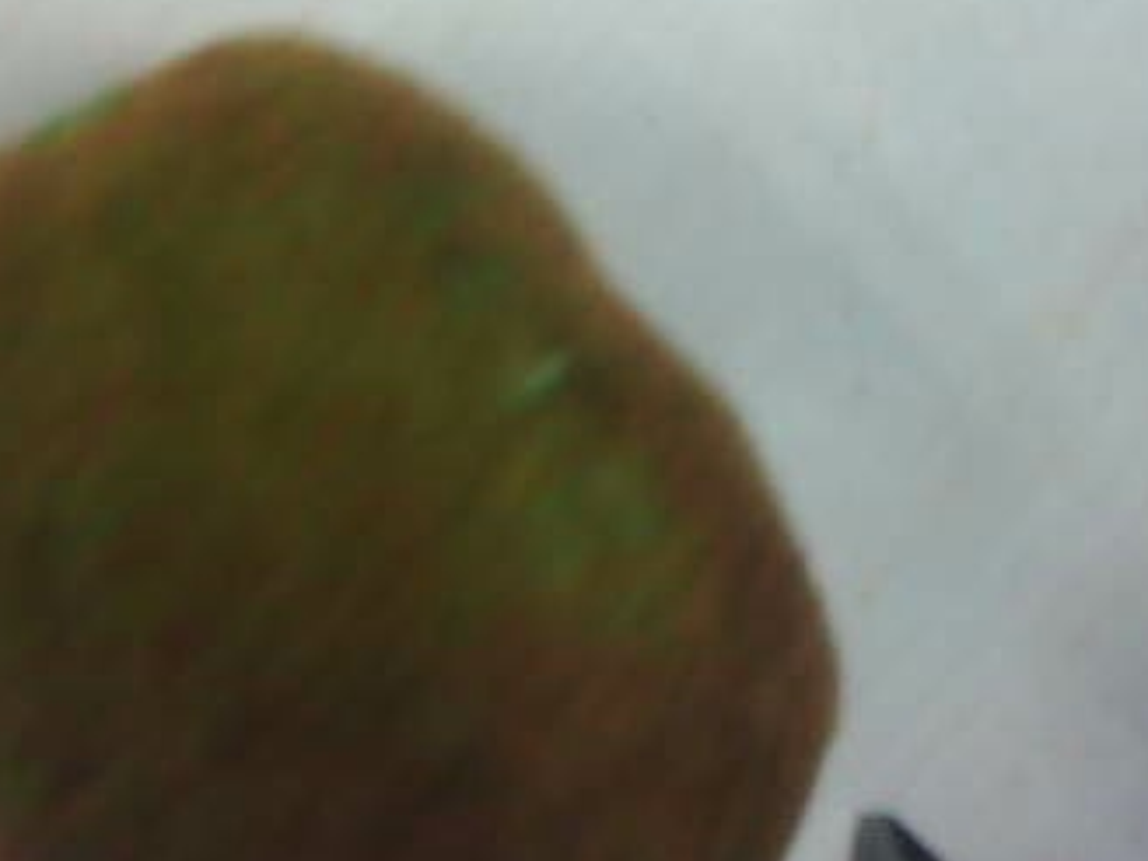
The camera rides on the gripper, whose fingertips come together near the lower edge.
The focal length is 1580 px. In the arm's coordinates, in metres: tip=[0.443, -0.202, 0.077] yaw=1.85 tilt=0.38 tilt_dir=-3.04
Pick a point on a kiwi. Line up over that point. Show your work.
Kiwi: at (327, 533)
Where the gripper would land: (235, 771)
Offset right in the image: about 0.007 m
Offset up in the image: about 0.016 m
Image right, in the arm's axes = (cos(yaw), sin(yaw)) = (cos(1.85), sin(1.85)) = (-0.276, 0.961)
Image up, in the arm's axes = (-sin(yaw), cos(yaw)) = (-0.961, -0.276)
Move = offset right * image right + offset up * image up = 0.007 * (-0.276, 0.961) + 0.016 * (-0.961, -0.276) = (-0.017, 0.002) m
Target = tip + move = (0.443, -0.202) + (-0.017, 0.002) = (0.426, -0.200) m
Length of the move = sqrt((-0.017)^2 + 0.002^2) = 0.017 m
Lined up before moving (within 0.02 m)? 0.017 < 0.02, so yes
